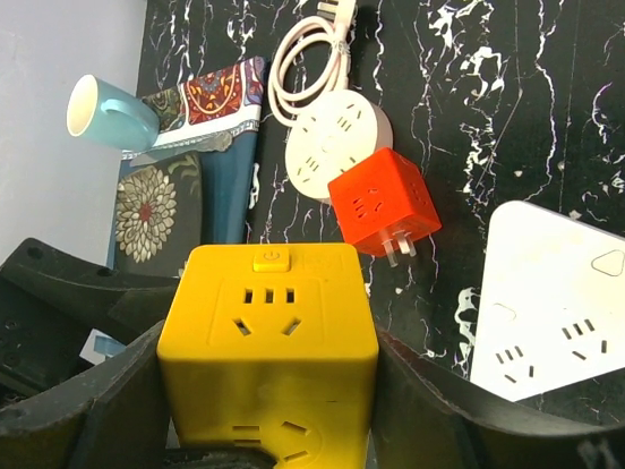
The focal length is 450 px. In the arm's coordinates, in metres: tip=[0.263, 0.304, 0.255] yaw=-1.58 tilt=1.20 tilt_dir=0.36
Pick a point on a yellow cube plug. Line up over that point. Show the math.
Yellow cube plug: at (270, 351)
Spot straight below the gripper: (269, 334)
Gap right in the image ≈ 0.024 m
Gap up in the image ≈ -0.007 m
Image right, in the arm's axes = (cos(yaw), sin(yaw)) = (cos(-1.58), sin(-1.58)) = (-0.009, -1.000)
Image up, in the arm's axes = (-sin(yaw), cos(yaw)) = (1.000, -0.009)
Move = gap right × image right + gap up × image up = 0.024 × (-0.009, -1.000) + (-0.007) × (1.000, -0.009) = (-0.007, -0.024) m
New position = tip + move = (0.263, 0.304) + (-0.007, -0.024) = (0.256, 0.280) m
Distance to move = √((-0.007)² + (-0.024)²) = 0.025 m
Lined up before moving (within 0.02 m)? 0.025 ≥ 0.02, so no
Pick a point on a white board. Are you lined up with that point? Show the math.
White board: at (553, 300)
Spot straight below the gripper: (269, 334)
Gap right in the image ≈ 0.046 m
Gap up in the image ≈ 0.024 m
Image right, in the arm's axes = (cos(yaw), sin(yaw)) = (cos(-1.58), sin(-1.58)) = (-0.009, -1.000)
Image up, in the arm's axes = (-sin(yaw), cos(yaw)) = (1.000, -0.009)
Move = gap right × image right + gap up × image up = 0.046 × (-0.009, -1.000) + 0.024 × (1.000, -0.009) = (0.024, -0.046) m
New position = tip + move = (0.263, 0.304) + (0.024, -0.046) = (0.287, 0.258) m
Distance to move = √(0.024² + (-0.046)²) = 0.052 m
Lined up (within 0.02 m)? 0.052 ≥ 0.02, so no
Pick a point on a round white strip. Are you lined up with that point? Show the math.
Round white strip: at (336, 142)
Spot straight below the gripper: (269, 334)
Gap right in the image ≈ -0.107 m (measured parallel to the ground, though from here the point appears right of the landing spot)
Gap up in the image ≈ 0.182 m
Image right, in the arm's axes = (cos(yaw), sin(yaw)) = (cos(-1.58), sin(-1.58)) = (-0.009, -1.000)
Image up, in the arm's axes = (-sin(yaw), cos(yaw)) = (1.000, -0.009)
Move = gap right × image right + gap up × image up = -0.107 × (-0.009, -1.000) + 0.182 × (1.000, -0.009) = (0.183, 0.105) m
New position = tip + move = (0.263, 0.304) + (0.183, 0.105) = (0.446, 0.409) m
Distance to move = √(0.183² + 0.105²) = 0.211 m
Lined up (within 0.02 m)? 0.211 ≥ 0.02, so no
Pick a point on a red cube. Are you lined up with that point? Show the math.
Red cube: at (384, 215)
Spot straight below the gripper: (269, 334)
Gap right in the image ≈ -0.050 m (measured parallel to the ground, though from here the point appears right of the landing spot)
Gap up in the image ≈ 0.094 m
Image right, in the arm's axes = (cos(yaw), sin(yaw)) = (cos(-1.58), sin(-1.58)) = (-0.009, -1.000)
Image up, in the arm's axes = (-sin(yaw), cos(yaw)) = (1.000, -0.009)
Move = gap right × image right + gap up × image up = -0.050 × (-0.009, -1.000) + 0.094 × (1.000, -0.009) = (0.094, 0.049) m
New position = tip + move = (0.263, 0.304) + (0.094, 0.049) = (0.357, 0.353) m
Distance to move = √(0.094² + 0.049²) = 0.106 m
Lined up (within 0.02 m)? 0.106 ≥ 0.02, so no
